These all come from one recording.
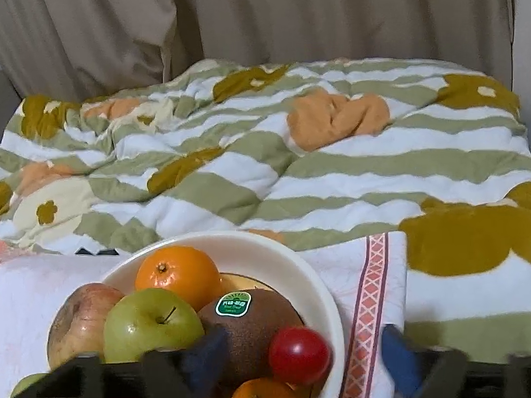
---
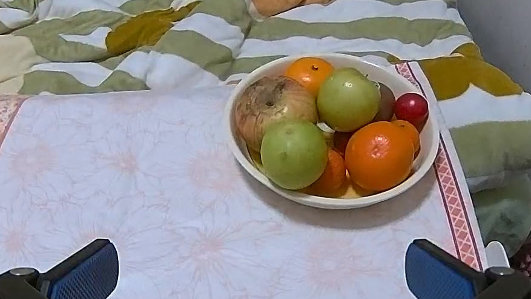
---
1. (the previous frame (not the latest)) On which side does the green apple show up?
left
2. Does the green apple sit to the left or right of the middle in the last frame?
right
